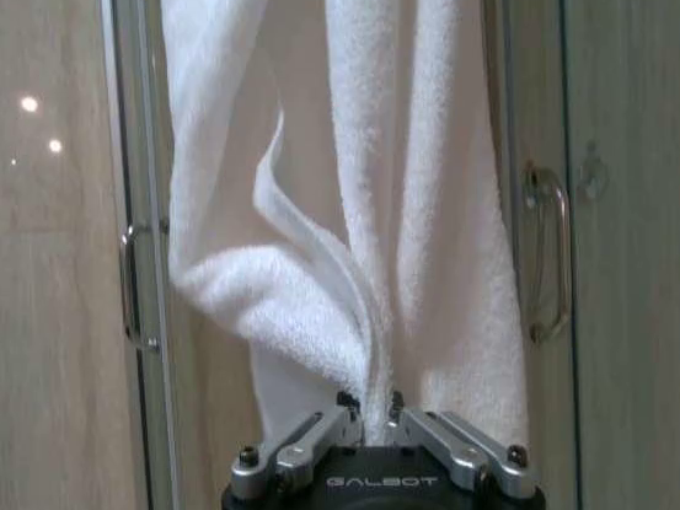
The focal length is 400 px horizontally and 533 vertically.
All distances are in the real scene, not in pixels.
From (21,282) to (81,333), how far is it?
14.8 cm

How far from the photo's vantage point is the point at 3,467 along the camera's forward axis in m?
0.877

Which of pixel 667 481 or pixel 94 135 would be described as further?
pixel 94 135

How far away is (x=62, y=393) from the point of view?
3.025 ft

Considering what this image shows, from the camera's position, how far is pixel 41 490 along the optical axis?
0.901 meters

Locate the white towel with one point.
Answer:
(320, 302)

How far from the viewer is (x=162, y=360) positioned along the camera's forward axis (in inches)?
24.24

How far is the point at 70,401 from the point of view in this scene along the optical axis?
3.043ft

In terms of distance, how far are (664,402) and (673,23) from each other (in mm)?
447

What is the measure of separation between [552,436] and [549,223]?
0.179m

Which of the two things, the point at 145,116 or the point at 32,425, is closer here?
the point at 145,116

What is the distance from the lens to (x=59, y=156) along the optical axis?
3.092 ft

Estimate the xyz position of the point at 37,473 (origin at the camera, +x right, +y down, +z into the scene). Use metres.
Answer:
(-0.684, 0.372, 0.899)

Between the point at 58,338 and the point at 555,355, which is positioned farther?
the point at 58,338

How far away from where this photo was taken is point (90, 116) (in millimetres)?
967

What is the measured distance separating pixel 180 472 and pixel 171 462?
1.8 cm

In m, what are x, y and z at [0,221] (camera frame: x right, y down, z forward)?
(-0.753, -0.055, 0.896)

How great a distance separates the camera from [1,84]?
0.911 meters
